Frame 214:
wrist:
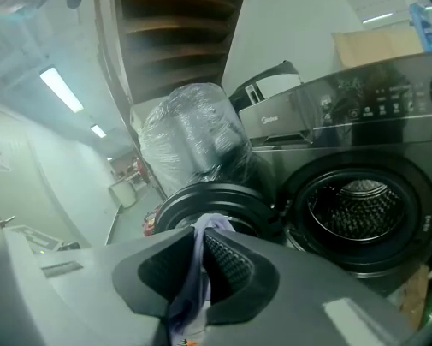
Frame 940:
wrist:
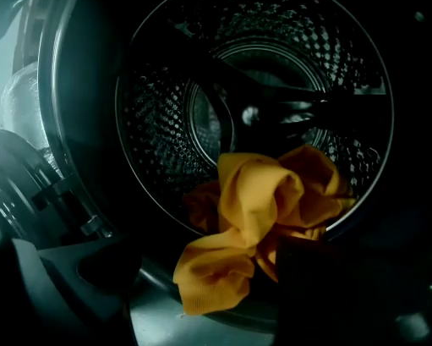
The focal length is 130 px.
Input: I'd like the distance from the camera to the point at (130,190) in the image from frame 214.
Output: 281.4 centimeters.
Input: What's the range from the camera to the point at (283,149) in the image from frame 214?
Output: 31.8 centimeters.
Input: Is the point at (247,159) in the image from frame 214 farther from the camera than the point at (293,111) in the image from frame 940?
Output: Yes.
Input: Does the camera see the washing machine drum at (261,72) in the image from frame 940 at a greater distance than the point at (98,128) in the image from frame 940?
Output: Yes.
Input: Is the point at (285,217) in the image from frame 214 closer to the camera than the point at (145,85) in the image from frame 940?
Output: No.
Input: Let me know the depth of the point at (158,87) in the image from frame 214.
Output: 100.8 centimeters.
